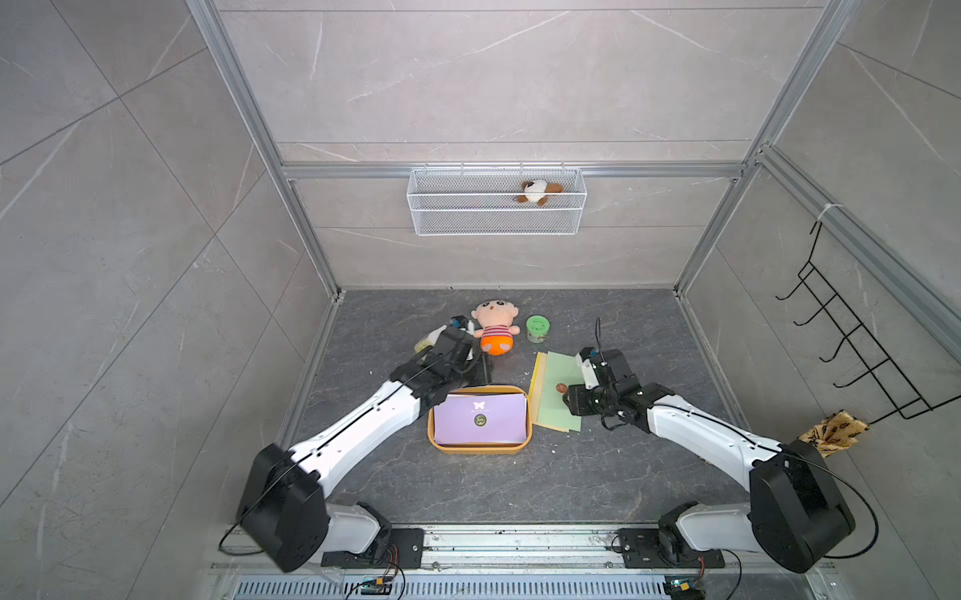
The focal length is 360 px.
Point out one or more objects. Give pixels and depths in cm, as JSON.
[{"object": "yellow patterned cloth", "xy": [836, 431], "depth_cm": 67.0}, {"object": "small brown white plush dog", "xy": [537, 191], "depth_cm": 88.3}, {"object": "white wire mesh basket", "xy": [521, 201], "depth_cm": 90.0}]
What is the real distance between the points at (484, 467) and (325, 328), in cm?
69.2
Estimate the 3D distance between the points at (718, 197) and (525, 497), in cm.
94.1
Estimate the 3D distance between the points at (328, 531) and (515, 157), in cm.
86.5
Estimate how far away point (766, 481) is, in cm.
42.1
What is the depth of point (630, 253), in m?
1.157
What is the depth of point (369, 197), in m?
1.009
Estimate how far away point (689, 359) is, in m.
1.056
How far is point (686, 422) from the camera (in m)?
0.551
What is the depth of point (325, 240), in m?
1.121
